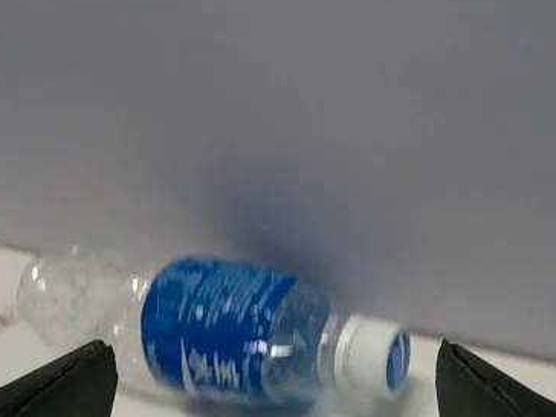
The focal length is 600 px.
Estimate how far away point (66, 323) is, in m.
0.380
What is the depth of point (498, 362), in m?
0.259
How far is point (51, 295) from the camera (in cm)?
40.4
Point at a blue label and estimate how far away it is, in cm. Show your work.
Location: (210, 309)
Endpoints: (193, 393), (227, 263)
Size in the image = sqrt((227 - 193)^2 + (393 - 263)^2) = 134 px
Real size ≈ 5.9 cm
Depth = focal length * real size / size in the image = 600 * 5.9 / 134 = 26.4 cm
